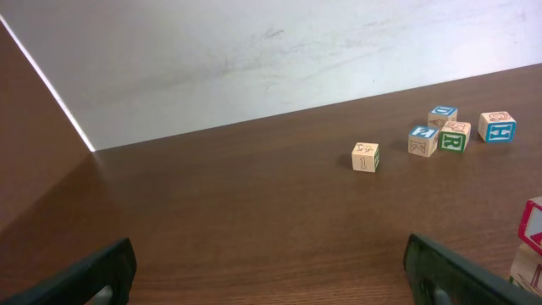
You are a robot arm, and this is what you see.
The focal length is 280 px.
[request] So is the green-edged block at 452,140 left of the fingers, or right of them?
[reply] Right
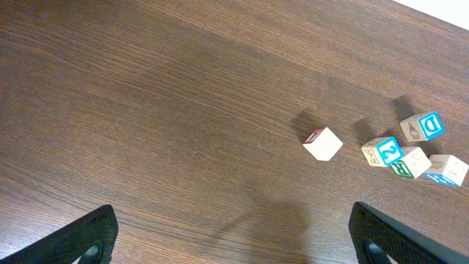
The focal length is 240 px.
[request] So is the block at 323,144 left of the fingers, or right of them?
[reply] Right
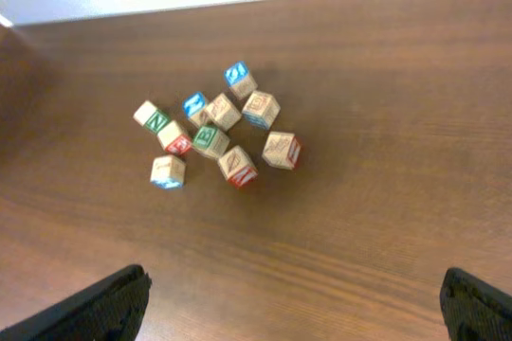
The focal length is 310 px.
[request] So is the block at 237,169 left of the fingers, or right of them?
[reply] Left
